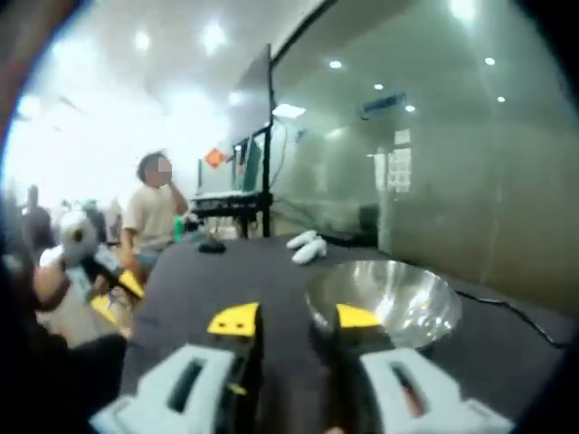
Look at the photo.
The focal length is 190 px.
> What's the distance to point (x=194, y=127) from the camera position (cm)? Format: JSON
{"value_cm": 316.6}
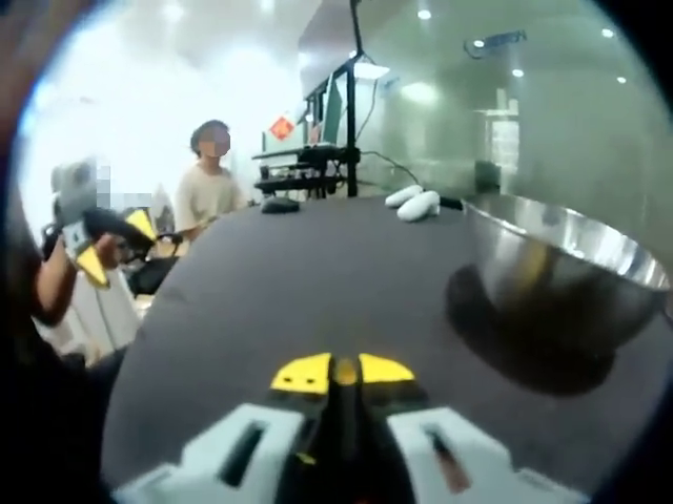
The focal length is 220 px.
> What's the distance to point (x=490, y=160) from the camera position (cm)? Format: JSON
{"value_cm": 48.5}
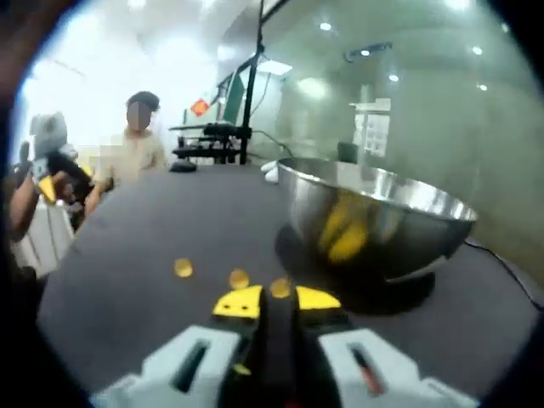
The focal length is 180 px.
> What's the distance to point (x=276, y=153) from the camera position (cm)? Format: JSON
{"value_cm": 107.8}
